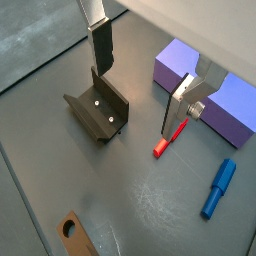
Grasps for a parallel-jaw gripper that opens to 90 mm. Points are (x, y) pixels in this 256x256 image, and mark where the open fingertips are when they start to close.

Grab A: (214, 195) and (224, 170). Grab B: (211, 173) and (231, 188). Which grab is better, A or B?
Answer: B

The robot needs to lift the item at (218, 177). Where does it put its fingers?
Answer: [[206, 178], [228, 199]]

